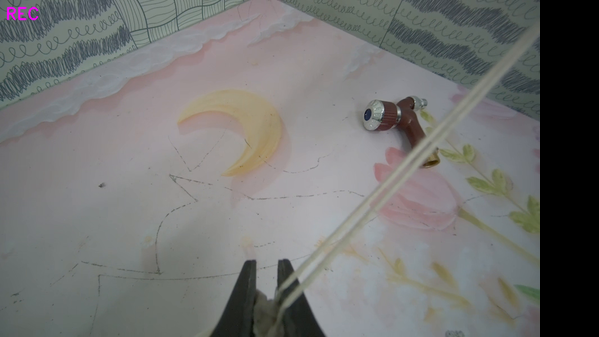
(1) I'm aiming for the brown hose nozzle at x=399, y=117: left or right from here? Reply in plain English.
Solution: It's right for the brown hose nozzle at x=399, y=117.
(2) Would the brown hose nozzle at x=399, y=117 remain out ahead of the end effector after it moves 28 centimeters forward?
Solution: no
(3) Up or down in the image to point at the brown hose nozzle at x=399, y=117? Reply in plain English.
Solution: Shift up.
